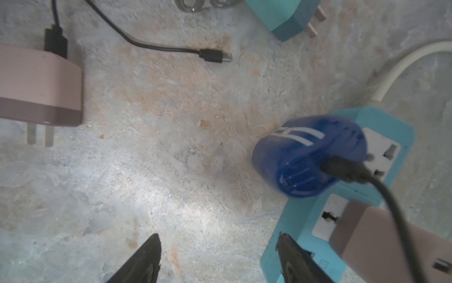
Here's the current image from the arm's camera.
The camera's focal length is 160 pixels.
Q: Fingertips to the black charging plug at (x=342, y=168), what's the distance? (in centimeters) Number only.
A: 7.3
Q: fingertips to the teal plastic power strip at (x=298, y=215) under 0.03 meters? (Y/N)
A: N
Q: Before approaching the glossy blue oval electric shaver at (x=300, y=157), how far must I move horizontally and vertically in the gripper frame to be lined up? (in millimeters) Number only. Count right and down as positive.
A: [41, -49]
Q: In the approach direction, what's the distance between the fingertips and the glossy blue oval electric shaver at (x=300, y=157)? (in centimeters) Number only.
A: 0.8
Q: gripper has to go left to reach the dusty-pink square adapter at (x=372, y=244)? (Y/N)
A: N
